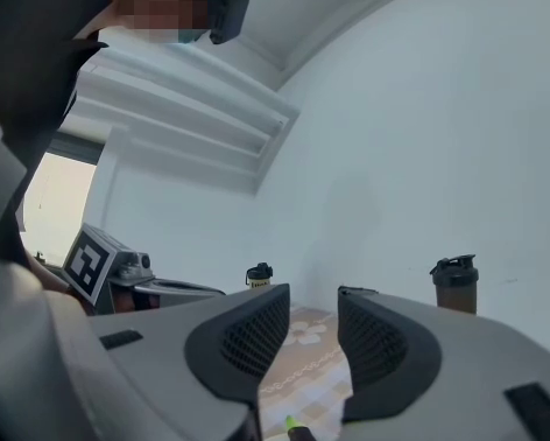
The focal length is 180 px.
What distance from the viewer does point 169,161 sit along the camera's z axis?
3.547 ft

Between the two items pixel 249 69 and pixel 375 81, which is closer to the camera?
pixel 375 81

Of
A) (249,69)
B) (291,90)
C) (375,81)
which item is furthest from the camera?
(249,69)

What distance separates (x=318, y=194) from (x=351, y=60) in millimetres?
804

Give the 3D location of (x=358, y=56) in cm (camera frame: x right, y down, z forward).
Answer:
(41.3, -89.3, 64.4)

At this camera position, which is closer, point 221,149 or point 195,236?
point 195,236

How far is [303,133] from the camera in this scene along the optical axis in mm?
956

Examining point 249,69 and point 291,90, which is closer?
point 291,90

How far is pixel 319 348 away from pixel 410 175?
590mm

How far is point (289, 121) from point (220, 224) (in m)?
0.845

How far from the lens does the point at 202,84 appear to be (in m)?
0.847

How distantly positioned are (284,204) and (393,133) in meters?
0.679

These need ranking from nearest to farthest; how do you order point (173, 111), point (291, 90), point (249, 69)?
point (173, 111) < point (291, 90) < point (249, 69)

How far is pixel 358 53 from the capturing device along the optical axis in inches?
25.31

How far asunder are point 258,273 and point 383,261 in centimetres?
46.7

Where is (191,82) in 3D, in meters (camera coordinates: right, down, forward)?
(-0.514, -0.758, 0.814)

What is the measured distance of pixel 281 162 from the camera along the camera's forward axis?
111.3 centimetres

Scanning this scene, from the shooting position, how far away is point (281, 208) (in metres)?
1.046

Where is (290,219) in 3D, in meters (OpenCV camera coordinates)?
(0.084, -0.002, 0.962)

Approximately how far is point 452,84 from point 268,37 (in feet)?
6.517

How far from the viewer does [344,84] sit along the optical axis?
71.6 centimetres

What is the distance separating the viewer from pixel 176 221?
1.063 metres

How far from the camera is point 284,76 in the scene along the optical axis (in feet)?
5.080
